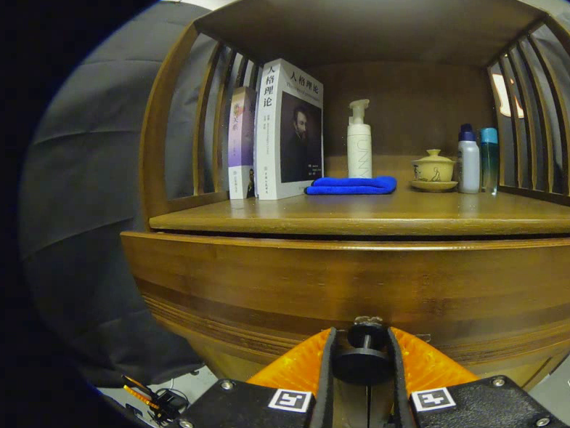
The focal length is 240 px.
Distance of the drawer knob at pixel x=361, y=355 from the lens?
Approximately 0.101 metres
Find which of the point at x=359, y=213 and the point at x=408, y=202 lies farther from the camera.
The point at x=408, y=202
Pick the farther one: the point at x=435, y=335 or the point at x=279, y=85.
The point at x=279, y=85
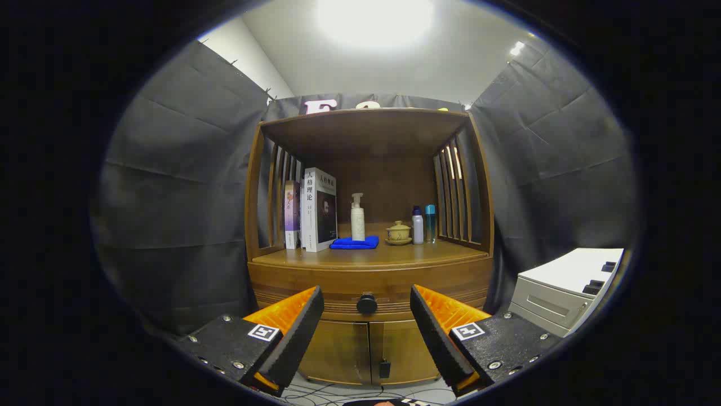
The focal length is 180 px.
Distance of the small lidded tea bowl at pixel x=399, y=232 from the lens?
Approximately 0.563 metres
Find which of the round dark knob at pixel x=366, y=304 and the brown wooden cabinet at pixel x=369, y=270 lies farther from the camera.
The brown wooden cabinet
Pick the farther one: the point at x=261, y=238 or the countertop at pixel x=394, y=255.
The point at x=261, y=238
